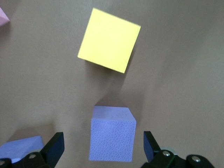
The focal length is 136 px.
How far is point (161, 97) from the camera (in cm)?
23.8
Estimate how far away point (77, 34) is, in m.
0.21
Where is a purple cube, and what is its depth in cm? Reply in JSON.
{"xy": [112, 133], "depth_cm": 17.2}
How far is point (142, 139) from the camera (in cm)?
24.7
